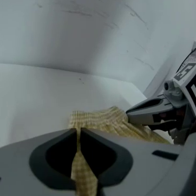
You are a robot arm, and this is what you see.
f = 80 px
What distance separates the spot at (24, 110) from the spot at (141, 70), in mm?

About 578 millimeters, straight-line.

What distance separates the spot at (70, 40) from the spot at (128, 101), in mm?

About 302 millimeters, straight-line.

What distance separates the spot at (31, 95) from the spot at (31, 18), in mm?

About 205 millimeters, straight-line.

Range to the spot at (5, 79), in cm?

It's 12.3 centimeters away.

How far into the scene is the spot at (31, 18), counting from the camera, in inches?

I'd estimate 4.0 inches.

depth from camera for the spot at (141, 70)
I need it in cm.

Close to 48.0 centimeters.

